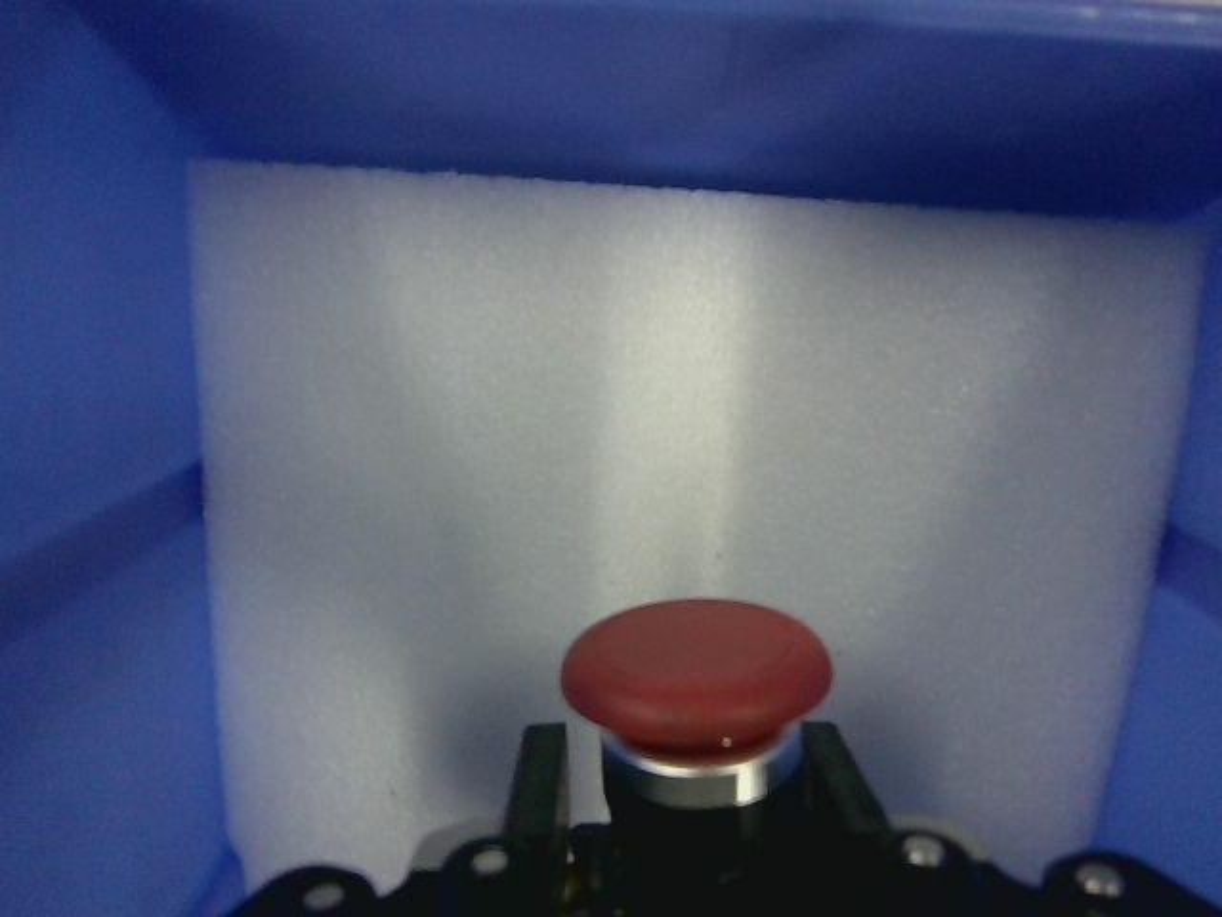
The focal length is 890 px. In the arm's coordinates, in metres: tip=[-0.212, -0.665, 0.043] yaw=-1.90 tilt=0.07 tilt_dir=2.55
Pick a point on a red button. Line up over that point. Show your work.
Red button: pixel (690, 677)
Spot straight below the gripper: (680, 778)
Error right in the image ~ 0.001 m
Error up in the image ~ 0.028 m
Image right, in the arm's axes = (cos(yaw), sin(yaw)) = (cos(-1.90), sin(-1.90)) = (-0.323, -0.946)
Image up, in the arm's axes = (-sin(yaw), cos(yaw)) = (0.946, -0.323)
Move = error right * image right + error up * image up = 0.001 * (-0.323, -0.946) + 0.028 * (0.946, -0.323) = (0.026, -0.010) m
Target = tip + move = (-0.212, -0.665) + (0.026, -0.010) = (-0.186, -0.675) m
Length of the move = sqrt(0.026**2 + (-0.010)**2) = 0.028 m
Already lined up (within 0.02 m)? 0.028 >= 0.02, so no
